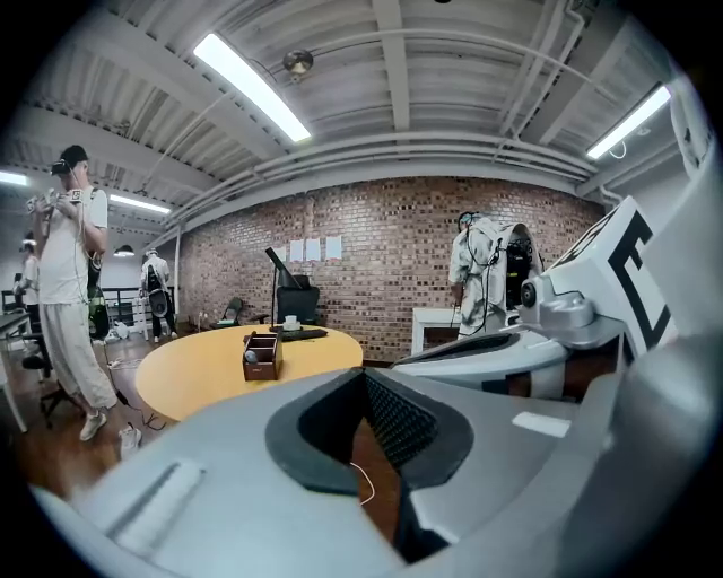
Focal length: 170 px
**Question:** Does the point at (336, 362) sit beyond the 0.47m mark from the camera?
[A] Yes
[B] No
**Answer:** A

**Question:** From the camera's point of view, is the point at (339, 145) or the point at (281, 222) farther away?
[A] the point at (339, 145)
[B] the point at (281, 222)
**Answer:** B

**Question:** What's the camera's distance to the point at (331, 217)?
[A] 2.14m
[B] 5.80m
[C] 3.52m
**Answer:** A

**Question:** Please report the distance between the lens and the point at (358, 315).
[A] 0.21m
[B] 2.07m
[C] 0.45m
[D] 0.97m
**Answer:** B

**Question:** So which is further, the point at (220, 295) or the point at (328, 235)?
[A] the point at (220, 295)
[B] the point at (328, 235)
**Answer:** A

